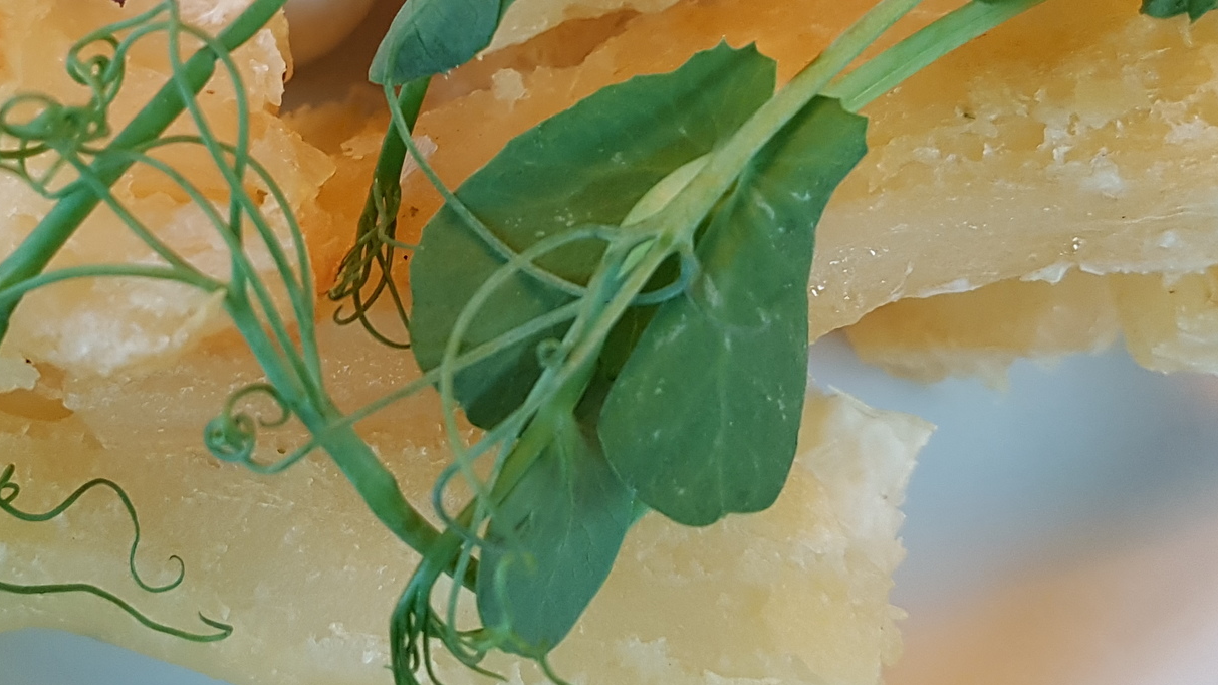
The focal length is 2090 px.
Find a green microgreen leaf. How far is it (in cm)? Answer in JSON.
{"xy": [731, 338], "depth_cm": 14.8}
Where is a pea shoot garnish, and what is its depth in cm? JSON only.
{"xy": [639, 181], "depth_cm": 15.5}
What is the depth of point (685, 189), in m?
0.149
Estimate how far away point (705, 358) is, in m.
0.149
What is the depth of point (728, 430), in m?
0.149
